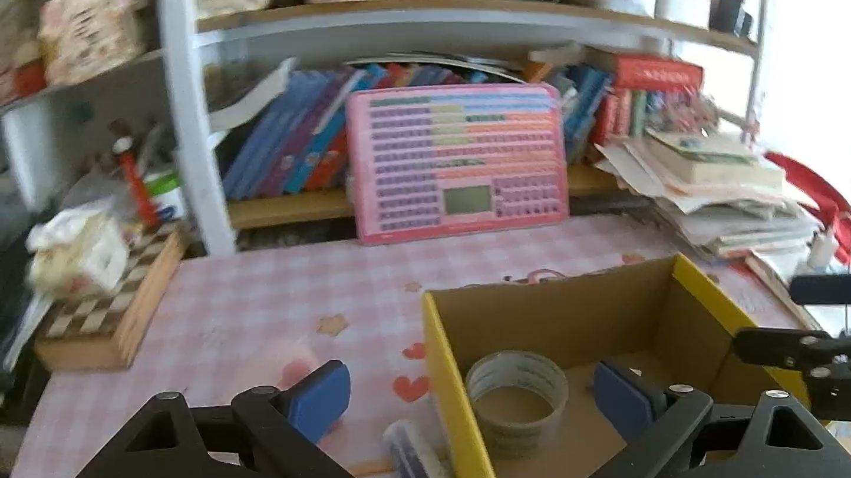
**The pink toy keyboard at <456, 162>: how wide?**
About 21.4 cm.

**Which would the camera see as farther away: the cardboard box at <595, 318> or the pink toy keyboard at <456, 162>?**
The pink toy keyboard.

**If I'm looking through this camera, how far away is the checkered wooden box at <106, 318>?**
About 36.6 cm.

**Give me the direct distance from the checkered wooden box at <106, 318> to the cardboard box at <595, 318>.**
About 52.2 cm.

